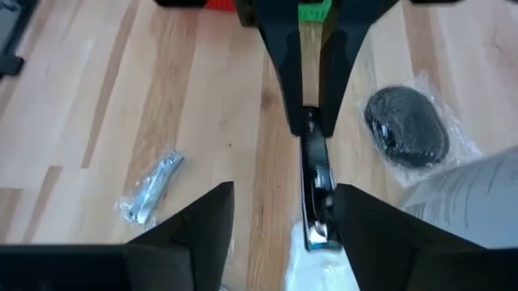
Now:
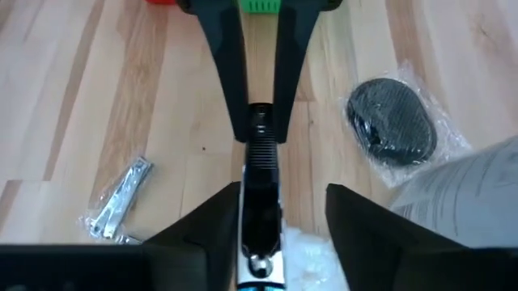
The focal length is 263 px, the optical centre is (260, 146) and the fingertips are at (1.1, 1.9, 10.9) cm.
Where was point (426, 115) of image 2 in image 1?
[439, 122]
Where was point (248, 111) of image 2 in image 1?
[302, 112]
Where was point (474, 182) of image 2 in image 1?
[484, 184]
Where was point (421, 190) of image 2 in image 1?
[433, 190]
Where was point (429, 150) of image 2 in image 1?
[441, 154]
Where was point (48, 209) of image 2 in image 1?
[86, 195]
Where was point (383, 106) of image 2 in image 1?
[399, 111]
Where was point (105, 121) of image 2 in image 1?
[138, 116]
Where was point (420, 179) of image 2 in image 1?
[432, 180]
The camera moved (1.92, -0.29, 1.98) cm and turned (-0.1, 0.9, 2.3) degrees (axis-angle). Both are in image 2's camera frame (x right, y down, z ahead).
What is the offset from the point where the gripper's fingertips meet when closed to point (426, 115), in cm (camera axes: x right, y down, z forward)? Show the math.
Same point in image 1: (439, 122)
Lens distortion: small
Corrected for the turn = (439, 122) rotated by (0.1, -0.9, -2.3) degrees = (432, 115)
Disparity in x = 432 − 426 = 6 px, too small to triangulate
Depth by eye ≈ 25.7 cm
Right of the camera ≈ 16.4 cm
Down from the camera ≈ -3.1 cm
Offset = (right, down, depth) − fingertips = (16.4, -3.1, 25.7) − (1.1, 1.9, 10.9) = (15.3, -5.0, 14.8) cm
Between the fingers? no
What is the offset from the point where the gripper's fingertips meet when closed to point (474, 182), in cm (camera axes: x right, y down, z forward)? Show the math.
Same point in image 1: (484, 184)
Lens distortion: small
Corrected for the turn = (484, 184) rotated by (0.1, -0.9, -2.3) degrees = (478, 174)
Disparity in y = 174 − 182 = -8 px, too small to triangulate
Depth by eye ≈ 12.8 cm
Right of the camera ≈ 10.6 cm
Down from the camera ≈ 1.8 cm
Offset = (right, down, depth) − fingertips = (10.6, 1.8, 12.8) − (1.1, 1.9, 10.9) = (9.5, -0.1, 1.9) cm
Between the fingers? no
